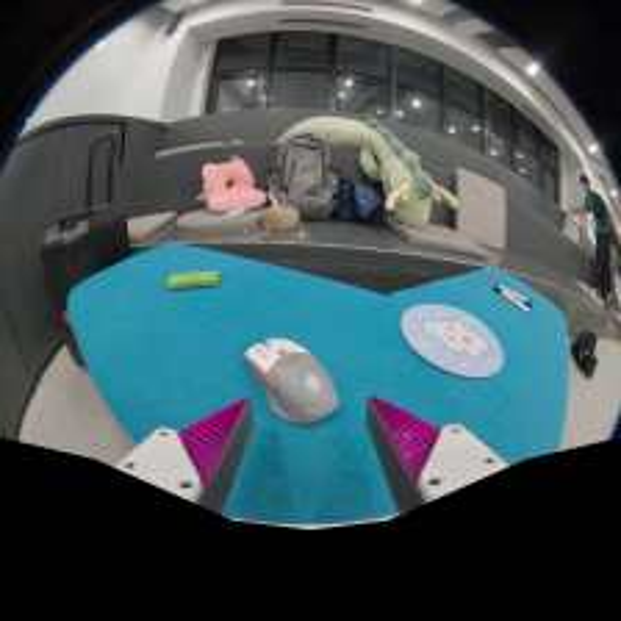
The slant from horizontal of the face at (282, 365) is 12°.
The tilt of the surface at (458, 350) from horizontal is 1°.
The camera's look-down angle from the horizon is 31°.
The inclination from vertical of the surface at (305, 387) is 67°.
